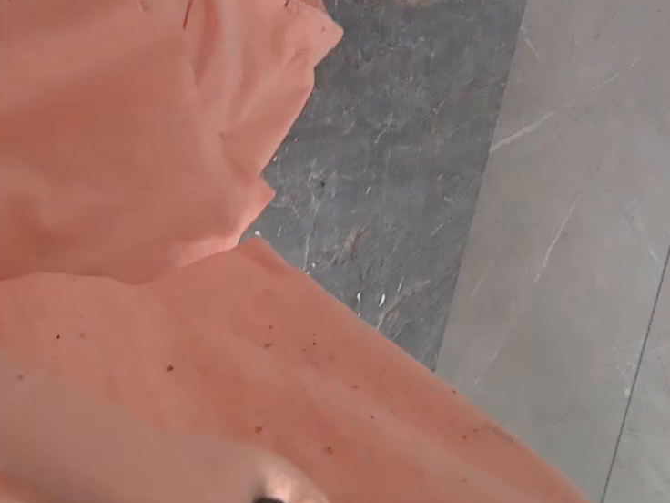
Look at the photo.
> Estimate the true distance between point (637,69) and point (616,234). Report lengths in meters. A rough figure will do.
0.16 meters
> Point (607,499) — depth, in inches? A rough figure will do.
28 inches
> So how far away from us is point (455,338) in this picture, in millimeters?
782 millimeters
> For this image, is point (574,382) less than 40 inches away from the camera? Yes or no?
Yes
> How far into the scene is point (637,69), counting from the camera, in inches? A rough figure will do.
27 inches
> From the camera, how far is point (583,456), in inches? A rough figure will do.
28 inches
